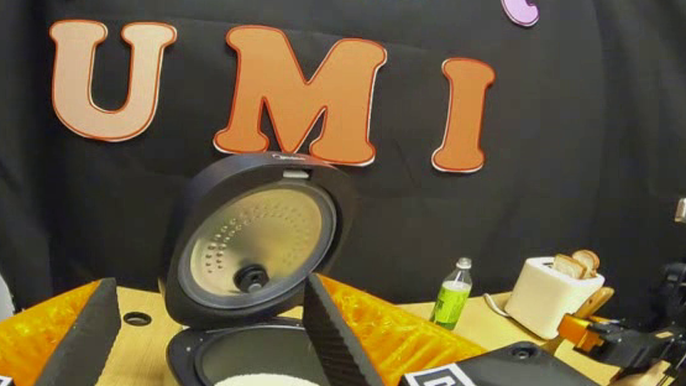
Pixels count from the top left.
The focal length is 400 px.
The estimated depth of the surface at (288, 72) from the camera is 80 centimeters.
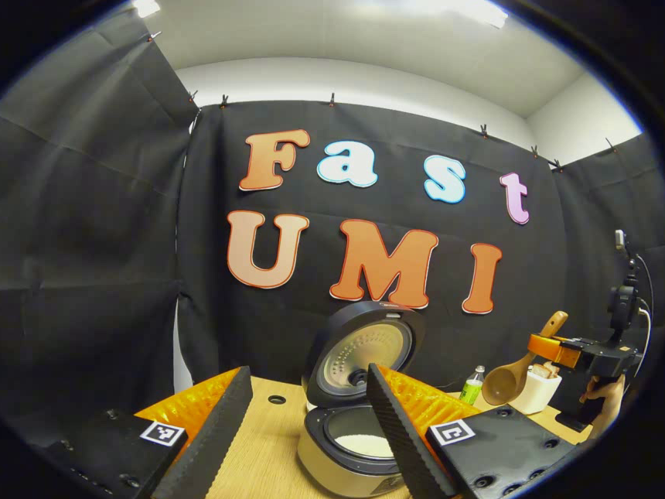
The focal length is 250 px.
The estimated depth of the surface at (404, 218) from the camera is 88 centimeters.
